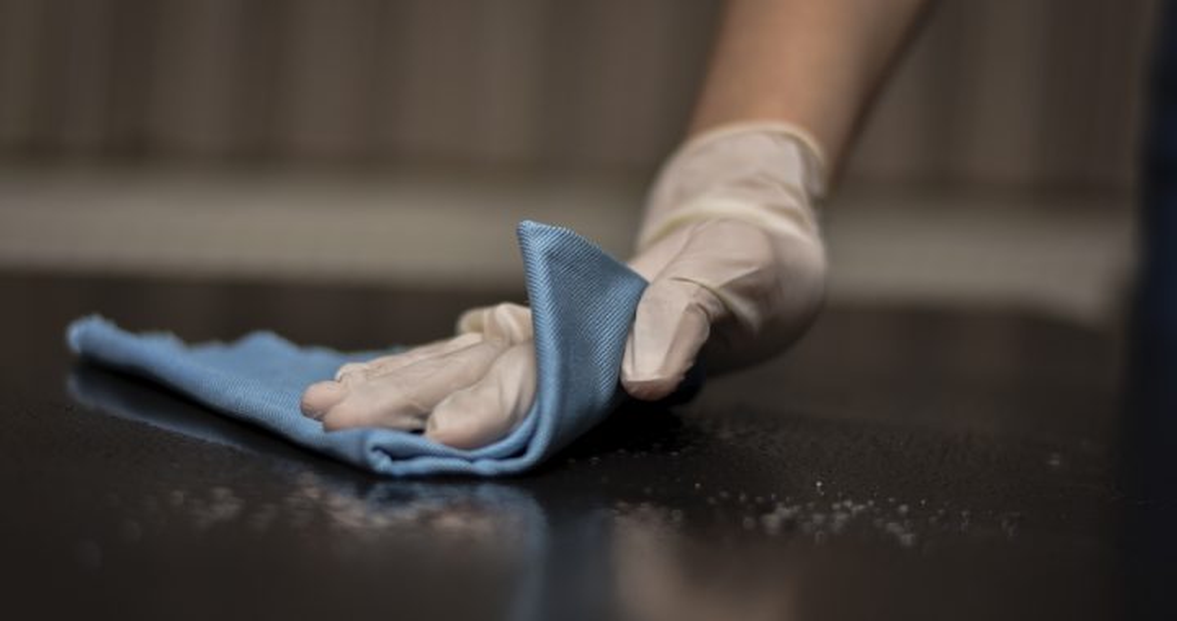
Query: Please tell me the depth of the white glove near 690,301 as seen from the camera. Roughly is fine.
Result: 32 inches
